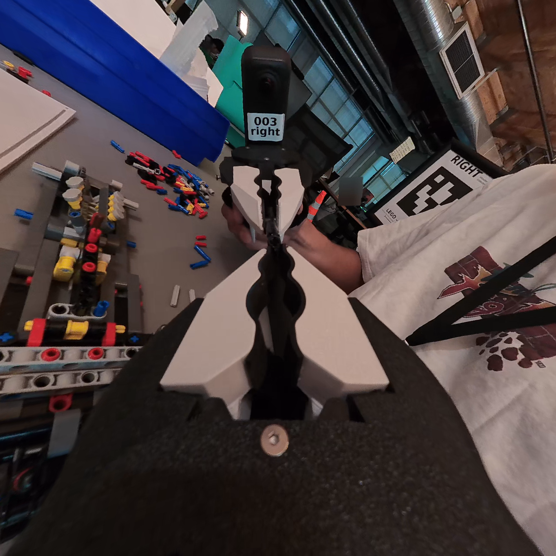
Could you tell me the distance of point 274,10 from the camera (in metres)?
4.905

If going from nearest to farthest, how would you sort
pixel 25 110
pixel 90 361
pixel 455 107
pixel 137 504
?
1. pixel 137 504
2. pixel 90 361
3. pixel 25 110
4. pixel 455 107

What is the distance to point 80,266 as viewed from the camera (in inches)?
5.26

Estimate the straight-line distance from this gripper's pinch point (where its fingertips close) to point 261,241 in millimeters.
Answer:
142

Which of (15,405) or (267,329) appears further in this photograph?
(267,329)

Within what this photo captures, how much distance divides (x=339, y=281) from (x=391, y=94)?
18.857 feet

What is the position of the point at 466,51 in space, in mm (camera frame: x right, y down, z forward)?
(2219, -2664, 2739)

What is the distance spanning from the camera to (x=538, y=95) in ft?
8.366

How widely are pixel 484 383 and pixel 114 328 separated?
304mm

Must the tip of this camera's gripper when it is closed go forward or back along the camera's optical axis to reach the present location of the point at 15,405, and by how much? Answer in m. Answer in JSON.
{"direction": "back", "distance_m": 0.056}

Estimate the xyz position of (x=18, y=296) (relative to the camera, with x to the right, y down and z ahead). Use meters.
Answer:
(-0.138, 0.010, 0.124)

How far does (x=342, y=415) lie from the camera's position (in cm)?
5.7

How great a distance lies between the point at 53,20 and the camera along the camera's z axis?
0.271m

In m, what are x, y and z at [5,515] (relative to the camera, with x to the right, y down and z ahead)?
(-0.086, 0.075, 0.074)

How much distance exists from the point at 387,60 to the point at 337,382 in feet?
19.107

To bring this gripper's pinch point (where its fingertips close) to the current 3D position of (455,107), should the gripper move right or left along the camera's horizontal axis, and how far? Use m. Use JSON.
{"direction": "right", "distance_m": 2.509}

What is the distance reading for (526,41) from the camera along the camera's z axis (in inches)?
89.47

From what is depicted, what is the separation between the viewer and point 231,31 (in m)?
4.944

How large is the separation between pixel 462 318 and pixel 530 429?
0.353 feet

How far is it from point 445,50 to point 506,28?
3.212 ft

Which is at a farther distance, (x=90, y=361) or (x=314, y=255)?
(x=314, y=255)

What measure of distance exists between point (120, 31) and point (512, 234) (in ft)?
1.757

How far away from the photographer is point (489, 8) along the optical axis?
2.875 meters

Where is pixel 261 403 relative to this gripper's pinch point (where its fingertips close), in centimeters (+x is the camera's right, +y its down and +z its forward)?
(-1.3, 11.6, 3.6)

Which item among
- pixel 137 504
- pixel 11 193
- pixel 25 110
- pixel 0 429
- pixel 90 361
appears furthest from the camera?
pixel 25 110

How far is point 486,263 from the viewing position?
276 mm

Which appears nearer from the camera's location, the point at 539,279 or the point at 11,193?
the point at 11,193
